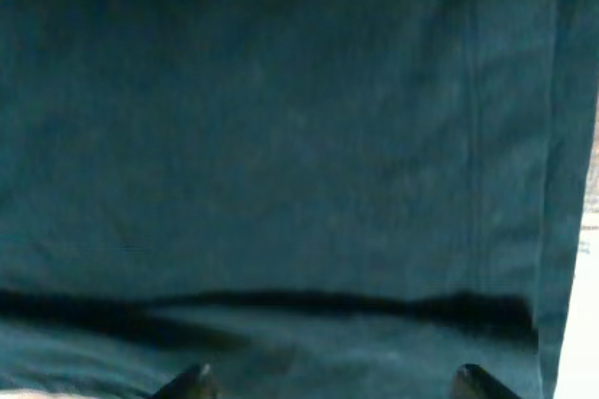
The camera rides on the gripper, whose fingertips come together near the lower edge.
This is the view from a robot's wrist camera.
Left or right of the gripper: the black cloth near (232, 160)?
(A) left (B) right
A

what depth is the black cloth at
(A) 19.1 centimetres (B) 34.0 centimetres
A

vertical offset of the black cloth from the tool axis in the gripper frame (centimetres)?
up 1.2 centimetres

